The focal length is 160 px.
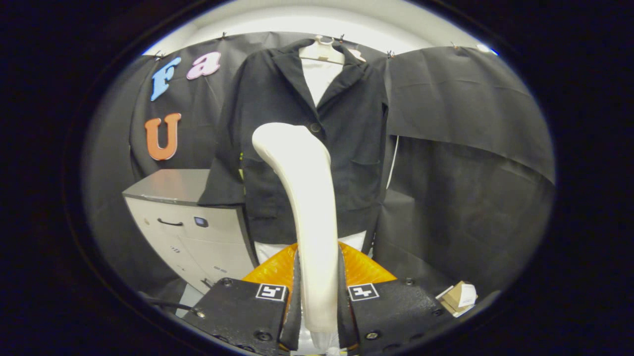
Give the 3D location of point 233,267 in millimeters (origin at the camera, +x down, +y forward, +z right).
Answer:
(342, 398, -299)

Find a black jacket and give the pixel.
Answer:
(307,123)

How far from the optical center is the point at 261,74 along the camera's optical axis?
10.91 inches

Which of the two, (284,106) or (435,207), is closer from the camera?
(284,106)

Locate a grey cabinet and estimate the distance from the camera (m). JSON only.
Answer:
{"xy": [190, 223], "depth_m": 0.316}

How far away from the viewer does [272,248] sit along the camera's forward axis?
1.237ft

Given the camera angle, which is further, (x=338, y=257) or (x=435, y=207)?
(x=435, y=207)

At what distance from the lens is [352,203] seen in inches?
15.73

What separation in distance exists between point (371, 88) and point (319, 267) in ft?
1.52

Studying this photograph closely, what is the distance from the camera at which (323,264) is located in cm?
9.8

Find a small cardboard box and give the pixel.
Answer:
(457, 296)

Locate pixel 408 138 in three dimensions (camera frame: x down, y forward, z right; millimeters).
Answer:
(-291, 850, 535)

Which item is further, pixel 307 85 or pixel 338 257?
pixel 307 85

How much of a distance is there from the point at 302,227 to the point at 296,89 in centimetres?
31.7

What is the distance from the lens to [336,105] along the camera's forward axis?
0.34 metres

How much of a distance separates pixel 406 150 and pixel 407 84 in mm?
480

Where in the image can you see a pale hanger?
(322, 52)

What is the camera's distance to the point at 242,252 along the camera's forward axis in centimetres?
39.0

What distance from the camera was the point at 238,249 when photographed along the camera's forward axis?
383mm

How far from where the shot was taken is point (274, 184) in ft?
1.12
